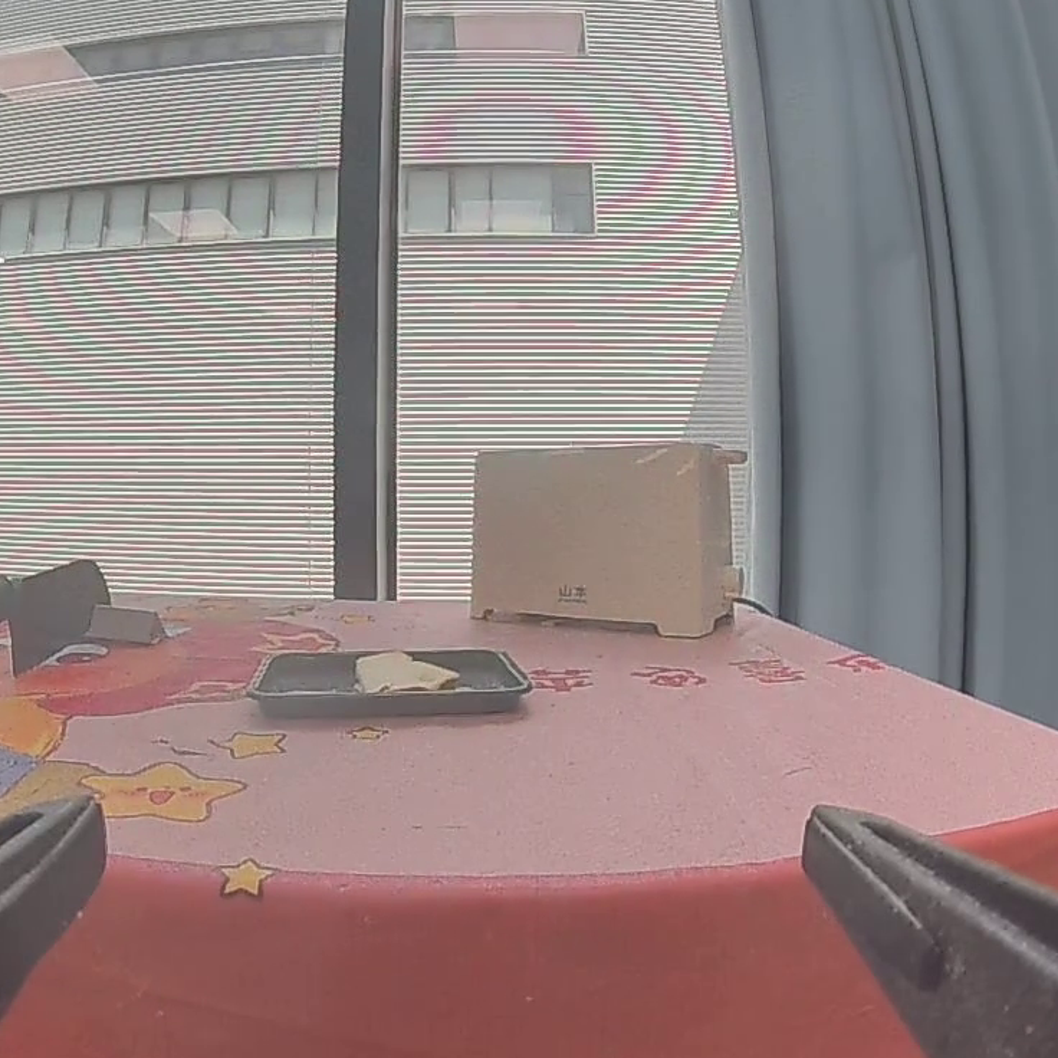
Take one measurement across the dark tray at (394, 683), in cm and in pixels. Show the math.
Actual size ≈ 16.4 cm
Endpoints: (252, 685), (528, 682)
Size in the image = √((528 − 252)² + (685 − 682)²) = 276 px
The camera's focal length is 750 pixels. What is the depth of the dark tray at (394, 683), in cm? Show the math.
Distance = focal length × actual size ÷ size in the image = 750 × 16.4 ÷ 276 = 44.6 cm
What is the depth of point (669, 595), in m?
0.598
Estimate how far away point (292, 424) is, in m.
1.169
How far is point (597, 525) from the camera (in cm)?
63.5
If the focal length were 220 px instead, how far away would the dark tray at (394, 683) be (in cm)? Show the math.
Distance = focal length × actual size ÷ size in the image = 220 × 16.4 ÷ 276 = 13.1 cm
